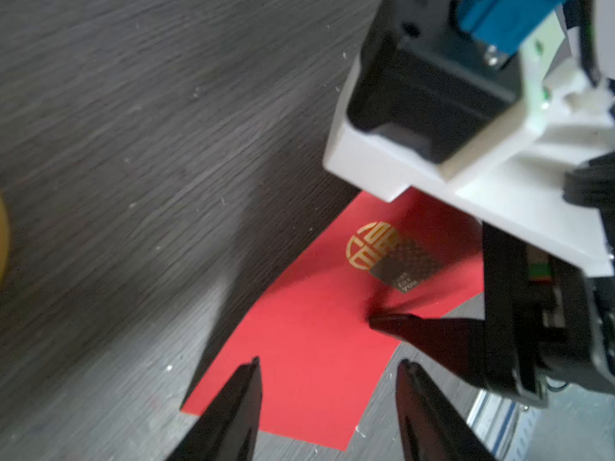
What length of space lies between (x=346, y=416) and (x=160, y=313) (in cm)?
12.2

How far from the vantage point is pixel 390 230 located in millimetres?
137

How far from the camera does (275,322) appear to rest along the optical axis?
15.1 cm

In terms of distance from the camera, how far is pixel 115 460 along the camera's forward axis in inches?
4.85

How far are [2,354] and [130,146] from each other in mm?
80

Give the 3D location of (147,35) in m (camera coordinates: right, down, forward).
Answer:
(-0.066, -0.076, 0.121)

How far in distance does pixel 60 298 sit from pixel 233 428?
0.084 m

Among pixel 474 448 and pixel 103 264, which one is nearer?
pixel 474 448

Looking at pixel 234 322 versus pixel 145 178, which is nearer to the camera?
pixel 145 178

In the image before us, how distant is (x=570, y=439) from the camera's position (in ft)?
1.271

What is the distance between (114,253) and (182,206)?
3.1 centimetres

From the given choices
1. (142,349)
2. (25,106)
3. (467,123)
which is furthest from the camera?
(142,349)

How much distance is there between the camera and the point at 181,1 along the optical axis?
126 millimetres

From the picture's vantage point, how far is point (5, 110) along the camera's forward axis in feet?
0.334

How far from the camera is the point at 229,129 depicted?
0.458ft

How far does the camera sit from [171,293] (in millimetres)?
131

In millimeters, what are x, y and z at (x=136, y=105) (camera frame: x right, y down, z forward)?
(-70, -48, 120)

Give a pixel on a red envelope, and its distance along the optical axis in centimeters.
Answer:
(306, 349), 15.9 centimeters
